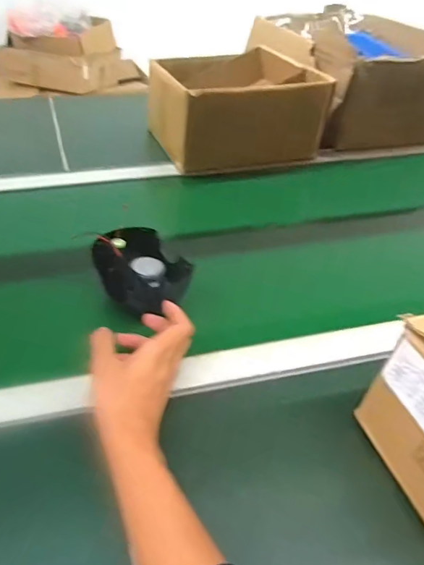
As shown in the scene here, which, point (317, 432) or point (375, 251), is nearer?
point (317, 432)

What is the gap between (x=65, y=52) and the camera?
67.29 inches

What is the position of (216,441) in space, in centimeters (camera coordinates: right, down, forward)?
(0.1, 15.6, 47.0)

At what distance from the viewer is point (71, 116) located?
3.507 ft

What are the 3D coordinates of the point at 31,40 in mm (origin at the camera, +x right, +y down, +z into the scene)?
(-706, -945, 1690)

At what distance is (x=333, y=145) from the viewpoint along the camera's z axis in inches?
37.37

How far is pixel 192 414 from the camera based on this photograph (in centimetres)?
46.5

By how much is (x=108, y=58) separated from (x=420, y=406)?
1.82 metres

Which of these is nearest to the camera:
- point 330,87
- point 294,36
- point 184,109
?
point 184,109

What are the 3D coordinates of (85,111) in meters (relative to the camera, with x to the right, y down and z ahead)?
(-0.320, -0.427, 1.107)

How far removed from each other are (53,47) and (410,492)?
6.046 ft

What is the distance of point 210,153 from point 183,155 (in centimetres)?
5.2

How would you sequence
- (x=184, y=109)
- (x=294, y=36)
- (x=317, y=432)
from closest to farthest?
(x=317, y=432) < (x=184, y=109) < (x=294, y=36)

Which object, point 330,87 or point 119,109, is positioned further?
point 119,109

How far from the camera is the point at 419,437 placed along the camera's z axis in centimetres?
41.6

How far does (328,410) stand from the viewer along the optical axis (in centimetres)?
49.2

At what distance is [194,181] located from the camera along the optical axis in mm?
857

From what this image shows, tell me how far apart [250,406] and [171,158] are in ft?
1.68

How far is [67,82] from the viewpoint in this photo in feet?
5.71

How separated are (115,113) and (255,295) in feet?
2.11

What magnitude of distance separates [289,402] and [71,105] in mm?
905

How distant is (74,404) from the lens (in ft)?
1.51

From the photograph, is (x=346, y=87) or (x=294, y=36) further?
(x=294, y=36)
